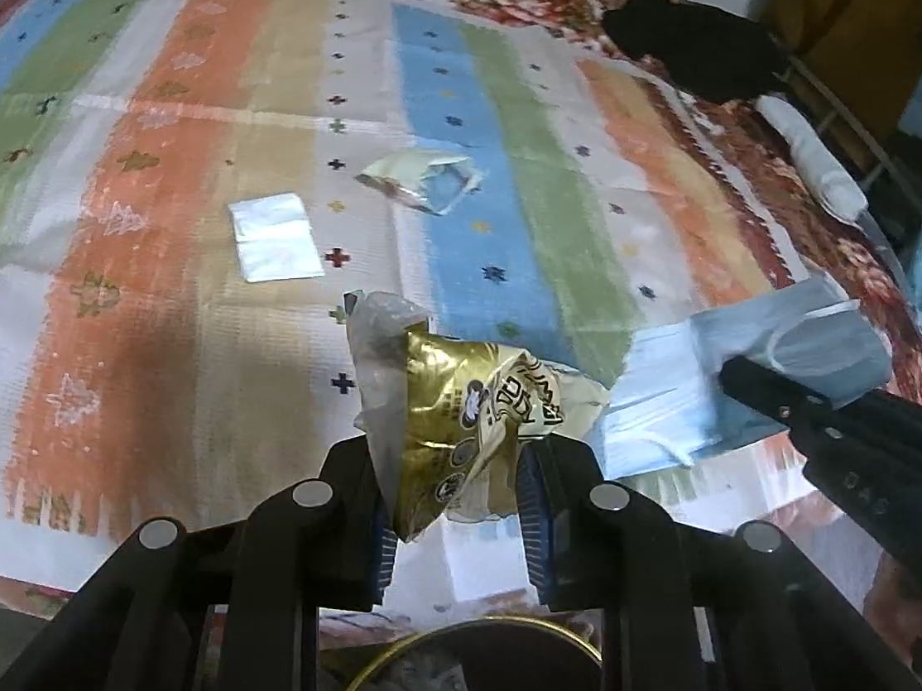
**Question:** Imagine walking toward the camera from a point far beyond both objects along its line of sight. Which would you reach first, the trash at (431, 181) or the yellow wrapper? Format: JSON
**Answer:** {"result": "the trash"}

**Question:** Which has less clearance from the photo's top edge, the yellow wrapper or the trash? Format: JSON
**Answer:** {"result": "the trash"}

